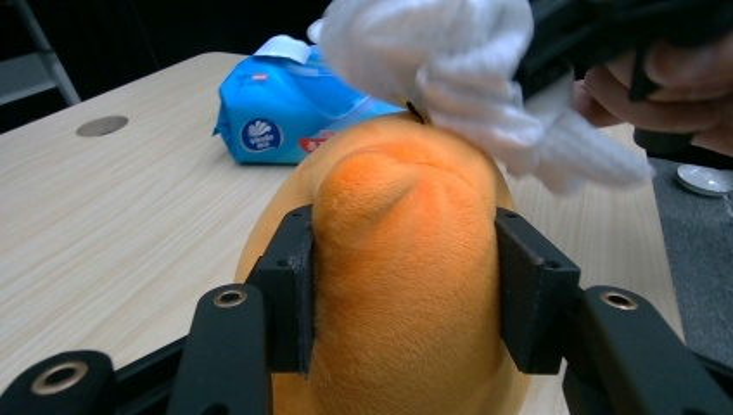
Q: How far is the plush near (407, 286) from where the picture was taken? A rough figure will do.
A: 7 centimeters or so.
Q: how far away is pixel (376, 294) from the camera in this shot
A rough figure will do.
A: Around 8 centimeters.
Q: Can you tell if pixel (381, 159) is closer to the camera than pixel (566, 156)? Write 1 for yes and 0 for no.
A: 1
Q: Under 20 centimeters from the camera, pixel (474, 255)? Write 1 for yes and 0 for no.
A: 1
Q: distance from camera to pixel (59, 260)? A rough figure will do.
A: The camera is 25 centimeters from pixel (59, 260).
Q: Depth reading at pixel (325, 249)? A rough figure will do.
A: I'd say 8 centimeters.
